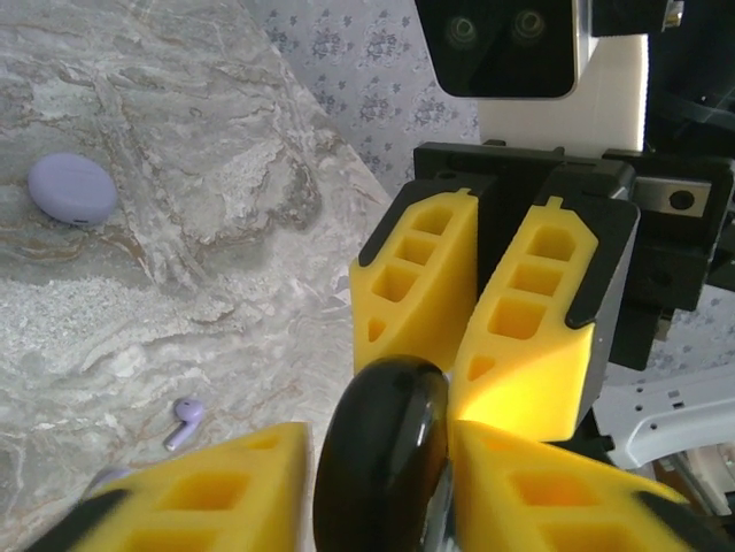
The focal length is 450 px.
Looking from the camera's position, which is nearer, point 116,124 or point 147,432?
point 147,432

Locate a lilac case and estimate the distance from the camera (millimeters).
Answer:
(72,188), 284 millimeters

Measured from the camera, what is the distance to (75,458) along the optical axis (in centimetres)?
23.6

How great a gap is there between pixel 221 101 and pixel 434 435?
472 millimetres

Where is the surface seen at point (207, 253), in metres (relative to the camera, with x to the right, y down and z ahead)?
(-0.134, -0.019, 0.365)

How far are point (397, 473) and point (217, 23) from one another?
600mm

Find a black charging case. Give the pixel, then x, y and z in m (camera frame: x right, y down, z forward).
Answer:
(385,461), at (0.002, 0.031, 0.075)

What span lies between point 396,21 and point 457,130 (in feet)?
0.564

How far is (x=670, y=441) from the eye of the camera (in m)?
0.376

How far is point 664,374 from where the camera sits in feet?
2.248

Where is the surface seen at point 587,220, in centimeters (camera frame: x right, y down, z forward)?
(5.4, -1.4, 11.3)

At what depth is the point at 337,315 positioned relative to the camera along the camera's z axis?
44.9 cm

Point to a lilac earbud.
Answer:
(185, 422)

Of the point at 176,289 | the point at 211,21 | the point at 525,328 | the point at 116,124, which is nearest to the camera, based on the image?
the point at 525,328

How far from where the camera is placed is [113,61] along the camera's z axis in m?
0.384

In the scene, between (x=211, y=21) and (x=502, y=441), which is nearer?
(x=502, y=441)

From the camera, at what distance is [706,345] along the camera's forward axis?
0.643m

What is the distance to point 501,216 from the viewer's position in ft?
0.490

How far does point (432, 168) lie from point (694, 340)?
674 mm

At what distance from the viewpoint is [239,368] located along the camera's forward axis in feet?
1.105
